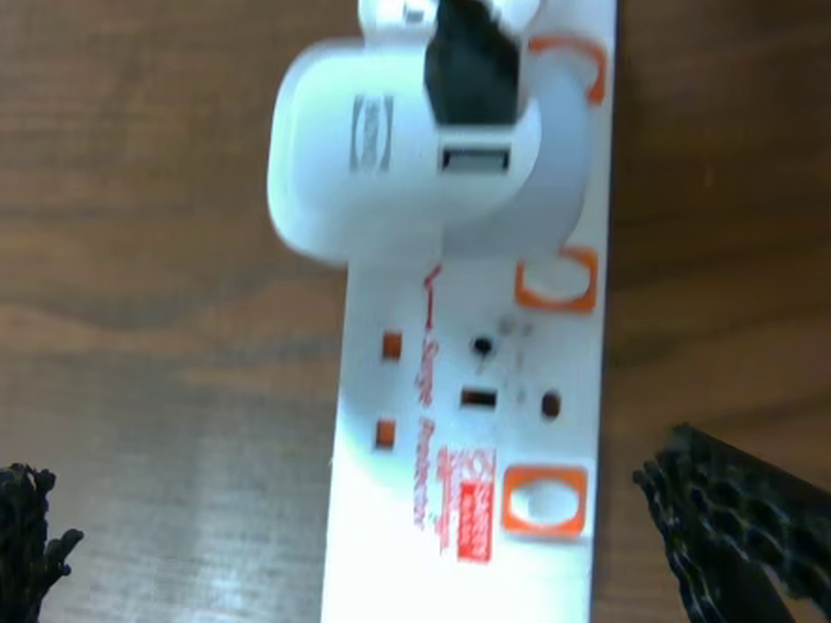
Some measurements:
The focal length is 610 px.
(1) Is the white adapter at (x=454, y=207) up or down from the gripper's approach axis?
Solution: up
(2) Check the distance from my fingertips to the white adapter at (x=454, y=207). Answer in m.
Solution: ~0.06 m
